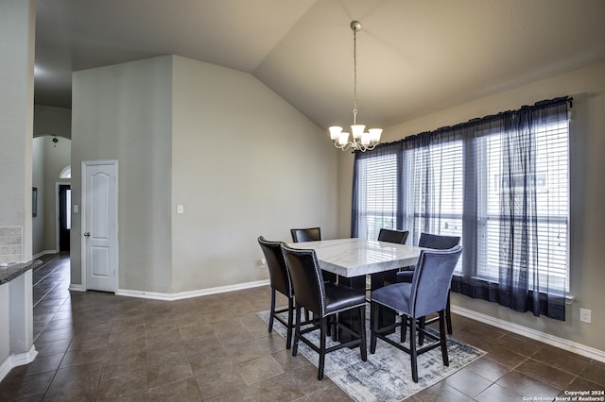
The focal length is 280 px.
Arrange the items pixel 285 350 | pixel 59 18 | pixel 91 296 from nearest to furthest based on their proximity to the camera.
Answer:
pixel 285 350 → pixel 59 18 → pixel 91 296

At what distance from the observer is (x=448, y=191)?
3602 mm

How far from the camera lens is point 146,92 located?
4.05 m

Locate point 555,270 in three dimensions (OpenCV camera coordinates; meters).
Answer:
(2.42, 0.66, 2.70)

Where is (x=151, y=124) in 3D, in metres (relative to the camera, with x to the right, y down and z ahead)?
(-2.16, -1.10, 4.04)

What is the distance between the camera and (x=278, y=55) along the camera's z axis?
13.0 ft

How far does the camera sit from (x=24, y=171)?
236cm

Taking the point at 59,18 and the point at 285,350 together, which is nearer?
the point at 285,350

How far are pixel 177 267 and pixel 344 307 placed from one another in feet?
8.82

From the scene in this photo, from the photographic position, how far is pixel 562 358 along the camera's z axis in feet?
8.21

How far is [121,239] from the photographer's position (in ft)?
13.5

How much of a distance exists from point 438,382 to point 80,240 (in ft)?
16.2

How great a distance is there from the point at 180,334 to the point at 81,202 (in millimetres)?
2800

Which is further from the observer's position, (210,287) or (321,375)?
(210,287)

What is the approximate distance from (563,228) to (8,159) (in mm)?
4940

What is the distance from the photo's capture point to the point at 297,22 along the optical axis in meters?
3.35

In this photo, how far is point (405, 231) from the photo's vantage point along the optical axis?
11.8 ft

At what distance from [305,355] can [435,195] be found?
2.55 metres

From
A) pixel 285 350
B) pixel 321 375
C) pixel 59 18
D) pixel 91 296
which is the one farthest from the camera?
pixel 91 296

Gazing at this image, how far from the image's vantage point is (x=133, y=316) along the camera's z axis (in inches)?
134

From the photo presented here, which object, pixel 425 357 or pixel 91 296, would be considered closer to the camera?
pixel 425 357

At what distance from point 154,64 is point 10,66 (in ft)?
6.30

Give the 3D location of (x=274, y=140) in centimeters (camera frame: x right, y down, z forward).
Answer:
(-48, -105, 488)
